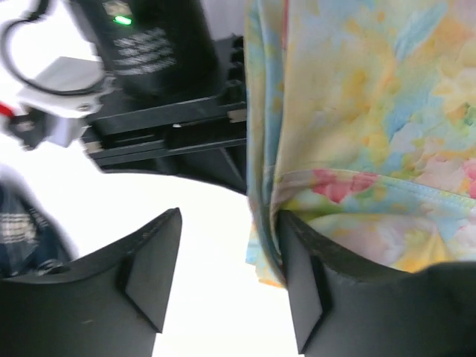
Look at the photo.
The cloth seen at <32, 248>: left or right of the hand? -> left
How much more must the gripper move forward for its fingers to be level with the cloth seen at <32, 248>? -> 86 millimeters
